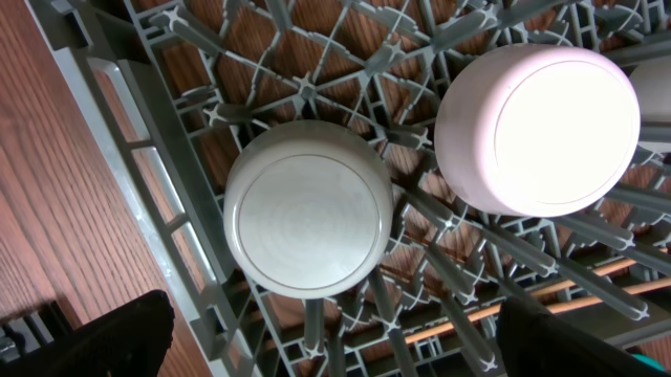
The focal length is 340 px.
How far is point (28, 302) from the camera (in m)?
0.297
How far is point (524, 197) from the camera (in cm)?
20.1
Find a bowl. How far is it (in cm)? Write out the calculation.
Pixel: (306, 214)
Edge pixels: (227, 193), (391, 226)
Apparent size = √((391 − 227)² + (226 − 193)²) = 167 px
Actual size ≈ 9.6 cm
Distance from the camera = focal length × actual size ÷ apparent size = 340 × 9.6 ÷ 167 = 19.5 cm
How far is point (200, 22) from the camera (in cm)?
23.1
